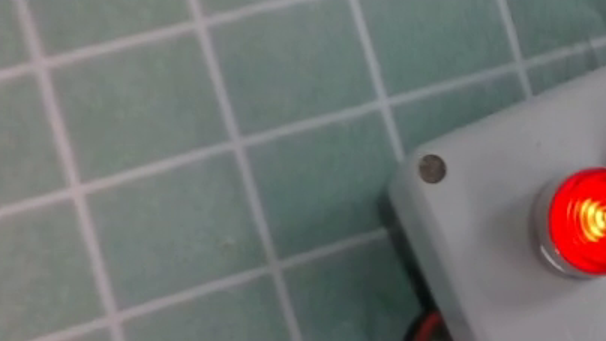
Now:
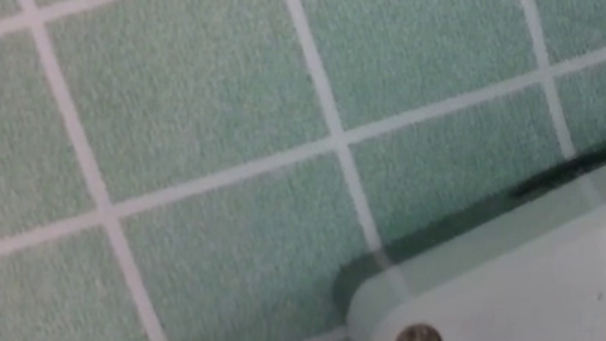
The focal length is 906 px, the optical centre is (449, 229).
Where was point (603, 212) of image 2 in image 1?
[539, 98]
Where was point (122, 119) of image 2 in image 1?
[248, 85]
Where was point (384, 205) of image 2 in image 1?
[413, 147]
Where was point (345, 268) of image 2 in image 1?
[386, 188]
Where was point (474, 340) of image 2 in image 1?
[464, 165]
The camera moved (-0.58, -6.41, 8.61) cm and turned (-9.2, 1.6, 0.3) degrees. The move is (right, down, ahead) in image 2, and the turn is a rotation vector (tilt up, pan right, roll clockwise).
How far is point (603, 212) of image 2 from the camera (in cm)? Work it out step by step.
Match in image 1: (539, 98)
Lens distortion: small
Corrected for the turn = (539, 98) rotated by (9.2, -1.6, -0.3) degrees = (515, -55)
Parallax in y = -55 - 212 = -267 px
Pixels from centre = -55 - 229 = -284 px
Depth = (focal length · move down - pixels from centre · move ahead) / parallax = (906 · (-6.41) - (-284) · 8.61) / (-267) = (-5807.46 - (-2445.24)) / (-267) = -3362.22 / (-267) = 12.6 cm
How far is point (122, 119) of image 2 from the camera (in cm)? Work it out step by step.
Match in image 1: (248, 85)
Lens distortion: small
Corrected for the turn = (248, 85) rotated by (9.2, -1.6, -0.3) degrees = (211, -70)
Parallax in y = -70 - 119 = -189 px
Pixels from centre = -70 - 229 = -299 px
Depth = (focal length · move down - pixels from centre · move ahead) / parallax = (906 · (-6.41) - (-299) · 8.61) / (-189) = (-5807.46 - (-2574.39)) / (-189) = -3233.07 / (-189) = 17.1 cm
